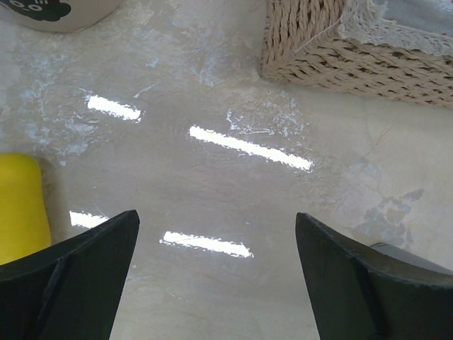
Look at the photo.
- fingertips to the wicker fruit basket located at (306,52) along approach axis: 0.122 meters
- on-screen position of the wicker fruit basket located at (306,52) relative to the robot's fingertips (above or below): above
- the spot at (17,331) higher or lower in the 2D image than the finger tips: lower
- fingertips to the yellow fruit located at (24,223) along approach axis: 0.028 meters
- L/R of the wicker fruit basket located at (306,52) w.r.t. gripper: right
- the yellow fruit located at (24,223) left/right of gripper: left
